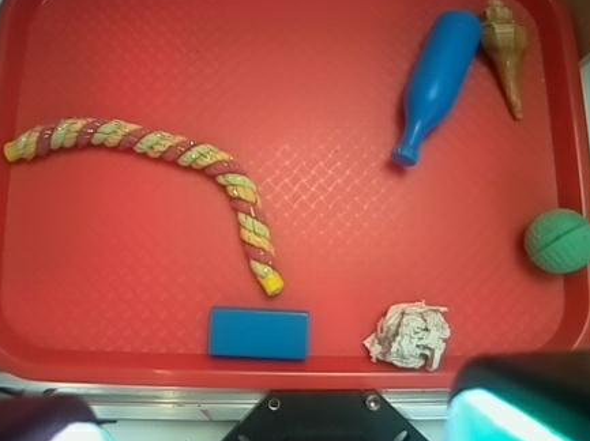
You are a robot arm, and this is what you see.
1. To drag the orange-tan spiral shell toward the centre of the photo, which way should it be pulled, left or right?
left
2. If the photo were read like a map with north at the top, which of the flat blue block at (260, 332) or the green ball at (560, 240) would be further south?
the flat blue block
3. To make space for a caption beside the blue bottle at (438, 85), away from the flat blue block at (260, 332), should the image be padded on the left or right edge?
right
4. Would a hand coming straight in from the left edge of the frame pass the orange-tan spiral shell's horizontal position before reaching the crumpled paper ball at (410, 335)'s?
no
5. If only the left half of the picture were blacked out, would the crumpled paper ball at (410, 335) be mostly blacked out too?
no
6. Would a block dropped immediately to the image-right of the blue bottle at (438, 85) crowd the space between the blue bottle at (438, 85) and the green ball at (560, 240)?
yes
